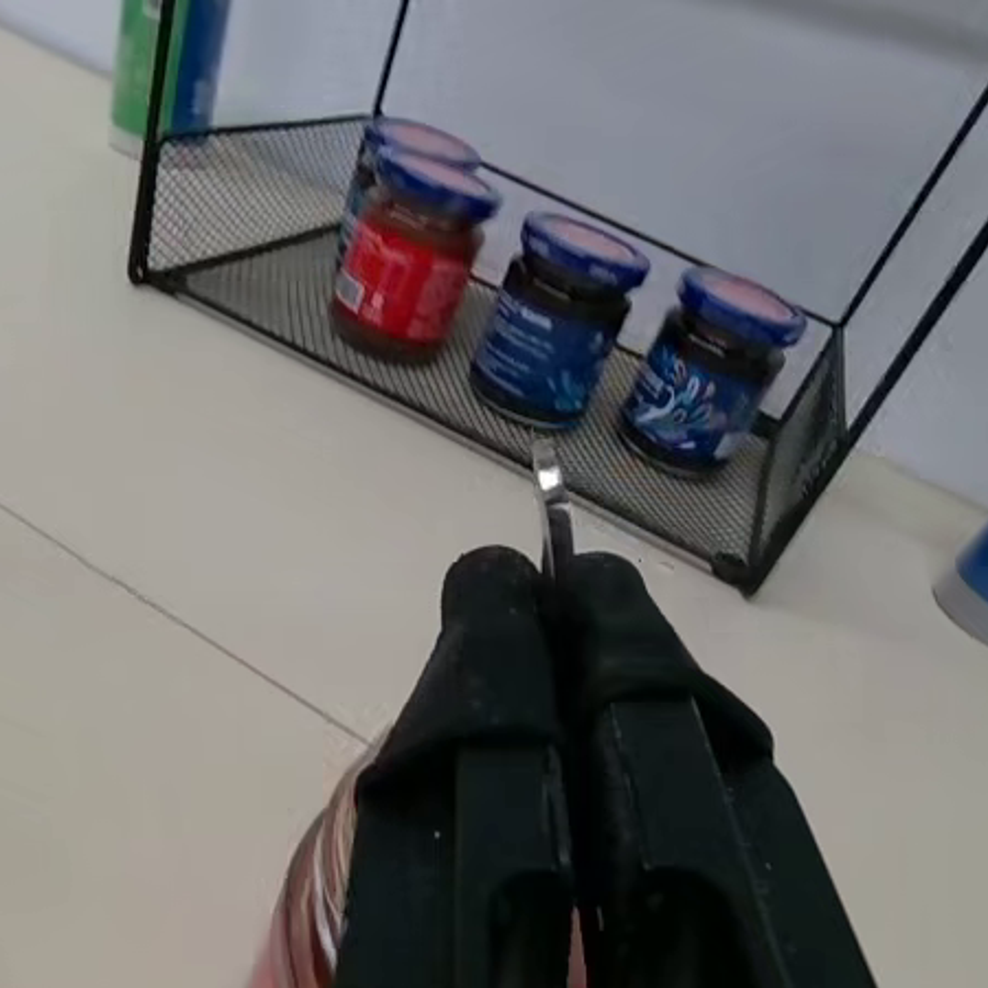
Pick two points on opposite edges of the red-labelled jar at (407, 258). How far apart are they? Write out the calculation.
True span ≈ 5.3 cm
Endpoints: (352, 239), (468, 280)
Span in pixels = sqrt((468 - 352)^2 + (280 - 239)^2) = 123 px
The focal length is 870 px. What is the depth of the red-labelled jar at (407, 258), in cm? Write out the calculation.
Distance = focal length * true span / span in pixels = 870 * 5.3 / 123 = 37.5 cm
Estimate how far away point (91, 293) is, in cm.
35.9
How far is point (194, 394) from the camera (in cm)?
32.1
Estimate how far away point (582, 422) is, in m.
0.409
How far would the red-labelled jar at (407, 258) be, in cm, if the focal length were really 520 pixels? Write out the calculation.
Distance = focal length * true span / span in pixels = 520 * 5.3 / 123 = 22.4 cm
